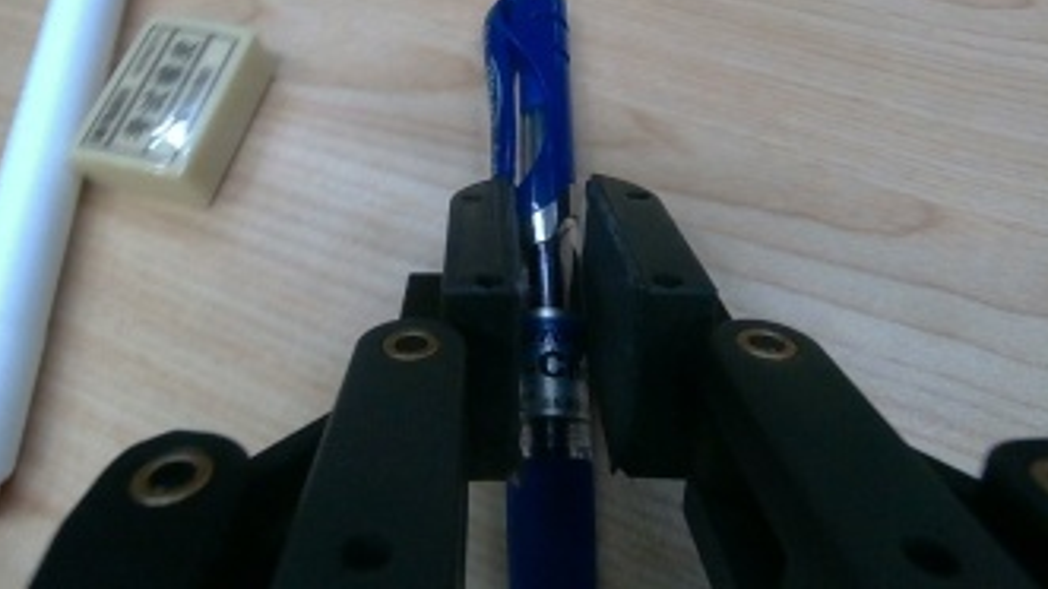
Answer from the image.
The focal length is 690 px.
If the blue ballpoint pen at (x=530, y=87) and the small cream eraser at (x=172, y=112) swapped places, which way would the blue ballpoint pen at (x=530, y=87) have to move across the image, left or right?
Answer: Left
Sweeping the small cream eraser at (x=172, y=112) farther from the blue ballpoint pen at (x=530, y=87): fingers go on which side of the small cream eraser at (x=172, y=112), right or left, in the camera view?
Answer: Right
